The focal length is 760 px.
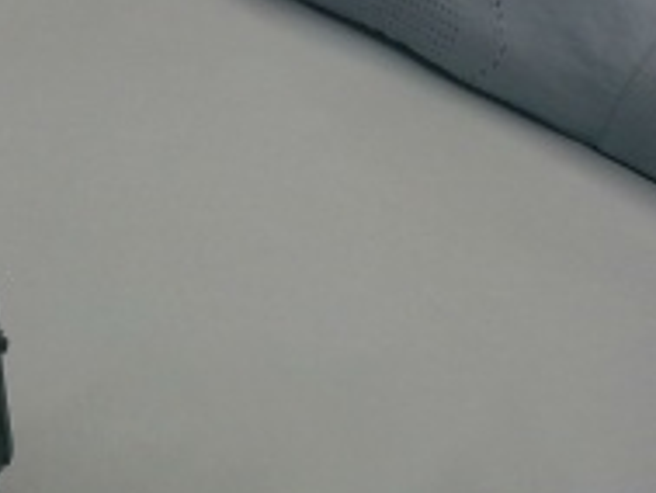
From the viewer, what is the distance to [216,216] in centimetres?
22.8

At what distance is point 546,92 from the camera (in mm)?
303

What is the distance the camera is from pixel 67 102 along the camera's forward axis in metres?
0.258

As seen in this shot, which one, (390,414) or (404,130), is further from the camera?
(404,130)

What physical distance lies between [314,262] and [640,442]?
10.0 cm

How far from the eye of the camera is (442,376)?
0.197m

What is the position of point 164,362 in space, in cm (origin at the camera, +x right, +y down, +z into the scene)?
(-4.0, 2.9, 18.2)

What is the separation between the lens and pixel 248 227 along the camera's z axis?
0.745 feet

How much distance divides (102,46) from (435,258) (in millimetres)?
155

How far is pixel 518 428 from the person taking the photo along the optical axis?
0.618 feet

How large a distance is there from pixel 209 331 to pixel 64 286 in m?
0.040

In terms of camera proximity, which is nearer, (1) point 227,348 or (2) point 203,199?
(1) point 227,348

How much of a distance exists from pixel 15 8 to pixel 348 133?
0.466 ft

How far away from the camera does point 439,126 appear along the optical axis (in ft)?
0.971

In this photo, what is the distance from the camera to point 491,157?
0.286m

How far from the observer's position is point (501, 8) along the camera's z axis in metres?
0.311

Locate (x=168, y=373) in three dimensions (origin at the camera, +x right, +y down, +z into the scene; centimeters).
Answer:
(-3.9, 3.1, 17.9)

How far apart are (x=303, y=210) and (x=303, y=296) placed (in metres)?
0.039

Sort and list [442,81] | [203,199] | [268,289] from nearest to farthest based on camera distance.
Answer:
[268,289]
[203,199]
[442,81]

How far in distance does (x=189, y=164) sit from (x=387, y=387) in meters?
0.102

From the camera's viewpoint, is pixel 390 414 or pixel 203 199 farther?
pixel 203 199

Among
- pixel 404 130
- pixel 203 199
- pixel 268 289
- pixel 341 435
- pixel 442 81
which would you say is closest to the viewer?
pixel 341 435

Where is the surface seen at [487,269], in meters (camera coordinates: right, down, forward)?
(0.049, 0.007, 0.235)
